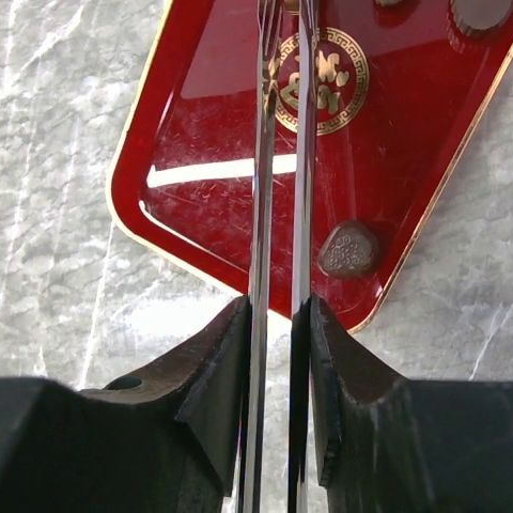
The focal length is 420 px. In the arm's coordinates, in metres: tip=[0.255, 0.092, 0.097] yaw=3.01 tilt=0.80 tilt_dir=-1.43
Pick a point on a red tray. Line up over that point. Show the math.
Red tray: at (409, 84)
Where the gripper would land: (323, 273)
Error right in the image ≈ 0.041 m
Error up in the image ≈ 0.095 m
Image right, in the arm's axes = (cos(yaw), sin(yaw)) = (cos(3.01), sin(3.01)) = (-0.991, 0.131)
Image up, in the arm's axes = (-sin(yaw), cos(yaw)) = (-0.131, -0.991)
Move = error right × image right + error up × image up = 0.041 × (-0.991, 0.131) + 0.095 × (-0.131, -0.991) = (-0.053, -0.089) m
New position = tip + move = (0.255, 0.092) + (-0.053, -0.089) = (0.202, 0.003) m
Distance to move = √((-0.053)² + (-0.089)²) = 0.104 m
Lined up already (within 0.02 m)? 0.104 ≥ 0.02, so no
